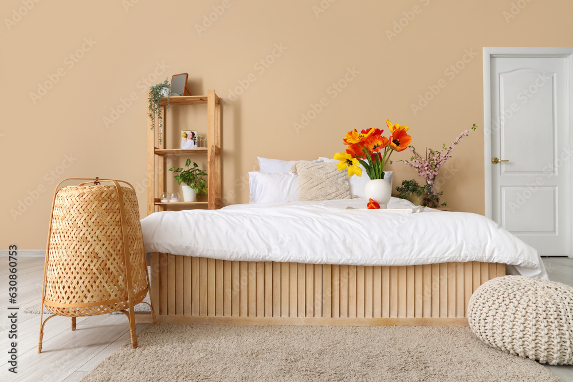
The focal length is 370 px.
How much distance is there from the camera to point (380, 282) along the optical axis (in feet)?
5.23

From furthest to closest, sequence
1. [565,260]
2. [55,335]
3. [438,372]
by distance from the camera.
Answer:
[565,260] > [55,335] > [438,372]

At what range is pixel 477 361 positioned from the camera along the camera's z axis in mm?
1280

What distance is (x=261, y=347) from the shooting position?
1386 millimetres

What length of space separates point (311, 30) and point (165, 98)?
1535 millimetres

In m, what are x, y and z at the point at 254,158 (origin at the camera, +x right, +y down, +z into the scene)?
(-0.31, -0.32, 3.58)

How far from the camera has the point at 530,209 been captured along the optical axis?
351cm

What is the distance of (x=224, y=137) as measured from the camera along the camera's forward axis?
3596 mm

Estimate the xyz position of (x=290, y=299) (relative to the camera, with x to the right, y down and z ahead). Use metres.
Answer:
(0.02, 0.48, 1.61)

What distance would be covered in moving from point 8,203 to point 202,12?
8.82ft

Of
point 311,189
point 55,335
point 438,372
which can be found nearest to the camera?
point 438,372

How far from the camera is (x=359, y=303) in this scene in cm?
161

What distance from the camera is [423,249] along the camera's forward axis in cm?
152

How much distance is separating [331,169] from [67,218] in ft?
6.23

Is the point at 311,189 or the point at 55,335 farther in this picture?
the point at 311,189

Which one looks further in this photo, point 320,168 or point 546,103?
point 546,103

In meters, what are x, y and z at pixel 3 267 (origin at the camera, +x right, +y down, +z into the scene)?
(-2.39, 0.65, 3.10)

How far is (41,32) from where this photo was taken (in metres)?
3.65

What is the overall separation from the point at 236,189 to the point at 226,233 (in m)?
2.05

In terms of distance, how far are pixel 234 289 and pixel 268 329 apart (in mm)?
224

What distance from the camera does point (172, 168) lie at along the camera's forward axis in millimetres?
3543

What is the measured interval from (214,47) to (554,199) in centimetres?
358

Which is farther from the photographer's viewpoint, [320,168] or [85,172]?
[85,172]
